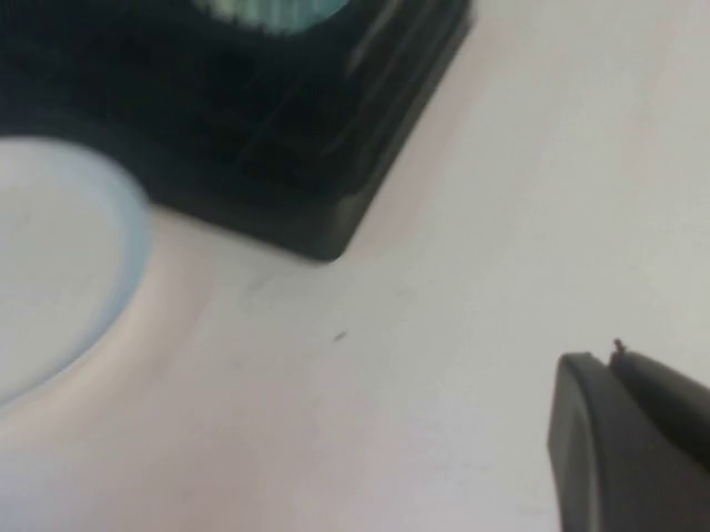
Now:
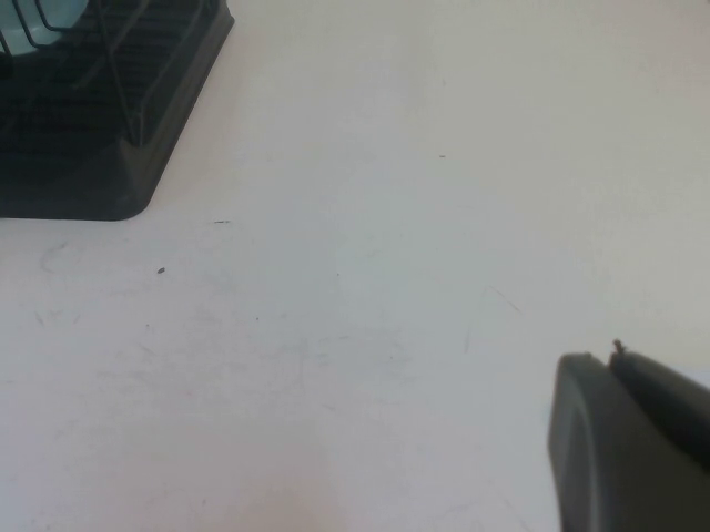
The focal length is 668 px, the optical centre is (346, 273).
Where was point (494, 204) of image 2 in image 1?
hidden
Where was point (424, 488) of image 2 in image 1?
out of view
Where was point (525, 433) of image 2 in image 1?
out of view
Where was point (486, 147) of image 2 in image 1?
[645, 296]
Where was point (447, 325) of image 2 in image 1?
hidden
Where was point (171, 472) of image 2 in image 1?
out of view
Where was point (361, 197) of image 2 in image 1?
[510, 327]
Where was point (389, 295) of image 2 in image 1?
[522, 454]
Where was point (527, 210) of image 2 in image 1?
hidden
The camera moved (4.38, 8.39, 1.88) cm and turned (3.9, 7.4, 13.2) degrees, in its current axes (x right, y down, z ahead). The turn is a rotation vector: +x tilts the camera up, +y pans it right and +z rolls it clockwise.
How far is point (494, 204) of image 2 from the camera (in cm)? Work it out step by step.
In image 1: hidden, so can't triangulate
Depth by eye ≈ 36.7 cm
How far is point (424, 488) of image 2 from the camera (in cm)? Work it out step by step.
In image 1: out of view, so can't triangulate
Depth by eye ≈ 24.1 cm
